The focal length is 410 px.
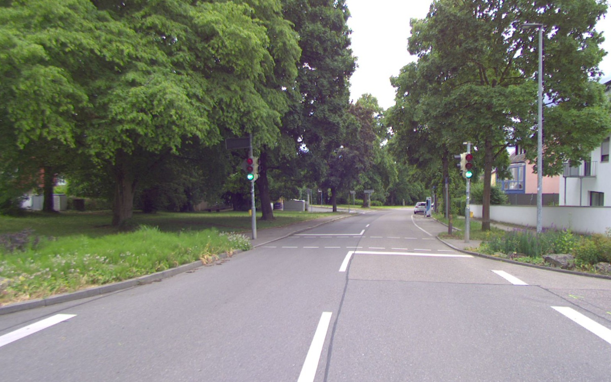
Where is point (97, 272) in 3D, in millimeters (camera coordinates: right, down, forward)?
(-3281, 1237, 6585)

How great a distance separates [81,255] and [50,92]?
5358 mm

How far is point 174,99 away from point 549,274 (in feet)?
29.6

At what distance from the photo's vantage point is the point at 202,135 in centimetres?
1240

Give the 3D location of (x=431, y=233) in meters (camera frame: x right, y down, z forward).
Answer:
(5.59, 1.83, 17.97)

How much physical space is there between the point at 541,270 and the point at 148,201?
3291 cm

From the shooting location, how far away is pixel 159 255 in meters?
7.81

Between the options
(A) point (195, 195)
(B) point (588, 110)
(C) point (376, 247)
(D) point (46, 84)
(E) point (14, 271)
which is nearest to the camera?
(E) point (14, 271)

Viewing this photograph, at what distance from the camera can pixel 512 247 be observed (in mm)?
10568

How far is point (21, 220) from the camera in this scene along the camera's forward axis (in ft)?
73.8

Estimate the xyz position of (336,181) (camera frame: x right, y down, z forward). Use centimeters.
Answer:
(339, -95, 4391)

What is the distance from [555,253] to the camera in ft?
29.3

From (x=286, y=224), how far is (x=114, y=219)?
8.87m

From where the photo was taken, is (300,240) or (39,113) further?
(300,240)

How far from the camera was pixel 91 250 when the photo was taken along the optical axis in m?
7.18

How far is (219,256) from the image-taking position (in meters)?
10.1

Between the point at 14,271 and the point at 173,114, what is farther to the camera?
the point at 173,114

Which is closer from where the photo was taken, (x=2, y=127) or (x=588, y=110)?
(x=2, y=127)

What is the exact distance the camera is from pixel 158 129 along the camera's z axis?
36.8ft

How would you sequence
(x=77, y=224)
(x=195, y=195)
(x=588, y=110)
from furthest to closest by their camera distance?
(x=195, y=195)
(x=77, y=224)
(x=588, y=110)

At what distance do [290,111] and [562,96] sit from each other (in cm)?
1239

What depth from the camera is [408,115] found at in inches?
1195

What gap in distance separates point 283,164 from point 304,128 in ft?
19.5
